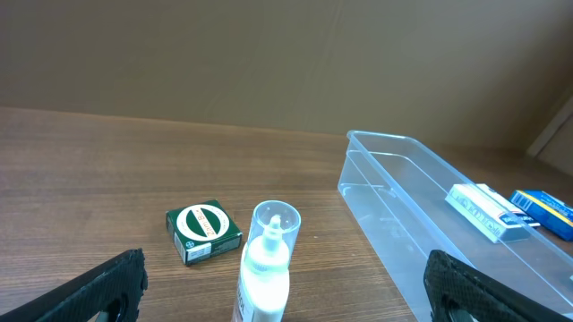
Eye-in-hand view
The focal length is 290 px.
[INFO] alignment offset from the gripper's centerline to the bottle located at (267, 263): left by 1.1 centimetres, down by 5.9 centimetres
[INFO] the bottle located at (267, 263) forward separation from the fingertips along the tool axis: 5.9 centimetres
